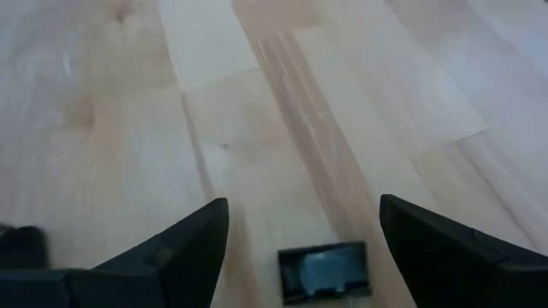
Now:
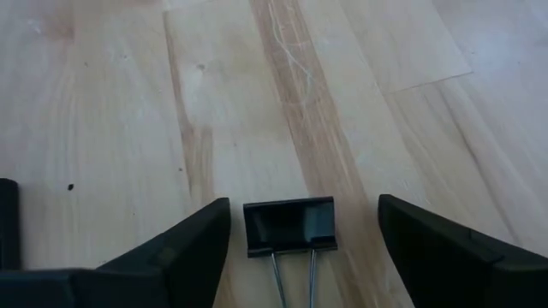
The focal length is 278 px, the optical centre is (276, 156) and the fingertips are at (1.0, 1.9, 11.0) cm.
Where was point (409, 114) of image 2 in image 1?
[437, 173]
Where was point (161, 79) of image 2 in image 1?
[185, 161]
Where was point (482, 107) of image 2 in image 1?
[505, 160]
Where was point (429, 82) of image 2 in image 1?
[452, 141]
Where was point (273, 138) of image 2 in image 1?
[304, 209]
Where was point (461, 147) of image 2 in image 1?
[491, 200]
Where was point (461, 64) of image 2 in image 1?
[479, 122]
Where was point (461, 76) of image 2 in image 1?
[481, 133]
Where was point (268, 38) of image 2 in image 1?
[287, 109]
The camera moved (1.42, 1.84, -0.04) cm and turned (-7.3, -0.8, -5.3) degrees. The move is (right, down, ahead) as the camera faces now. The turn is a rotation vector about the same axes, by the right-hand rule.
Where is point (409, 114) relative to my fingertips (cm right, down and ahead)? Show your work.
Same point in image 1: (437, 173)
Lens distortion: small
Corrected for the turn = (437, 173) rotated by (7.3, 0.8, 5.3) degrees = (441, 153)
Shift in y = 153 − 114 = 39 px
Pixels from centre = 153 − 156 = -3 px
Depth = (focal length × move down − pixels from centre × move ahead) ÷ shift = (278 × 1.84 − (-3) × (-0.04)) ÷ 39 = (511.52 − 0.12) ÷ 39 = 511.4 ÷ 39 = 13.1 cm
Right of the camera = (x − centre x) × depth ÷ focal length = (409 − 276) × 13.1 ÷ 278 = 6.3 cm
Down from the camera = (y − centre y) × depth ÷ focal length = (114 − 156) × 13.1 ÷ 278 = -2.0 cm
Offset = (right, down, depth) − fingertips = (6.3, -2.0, 13.1) − (1.0, 1.9, 11.0) = (5.3, -3.9, 2.1) cm
Between the fingers? no
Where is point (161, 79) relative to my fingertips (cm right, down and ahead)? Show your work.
Same point in image 1: (185, 161)
Lens distortion: small
Corrected for the turn = (185, 161) rotated by (7.3, 0.8, 5.3) degrees = (190, 117)
Shift in y = 117 − 79 = 38 px
Pixels from centre = 117 − 156 = -39 px
Depth = (focal length × move down − pixels from centre × move ahead) ÷ shift = (278 × 1.84 − (-39) × (-0.04)) ÷ 38 = (511.52 − 1.56) ÷ 38 = 509.96 ÷ 38 = 13.4 cm
Right of the camera = (x − centre x) × depth ÷ focal length = (161 − 276) × 13.4 ÷ 278 = -5.5 cm
Down from the camera = (y − centre y) × depth ÷ focal length = (79 − 156) × 13.4 ÷ 278 = -3.7 cm
Offset = (right, down, depth) − fingertips = (-5.5, -3.7, 13.4) − (1.0, 1.9, 11.0) = (-6.5, -5.6, 2.4) cm
Between the fingers? no
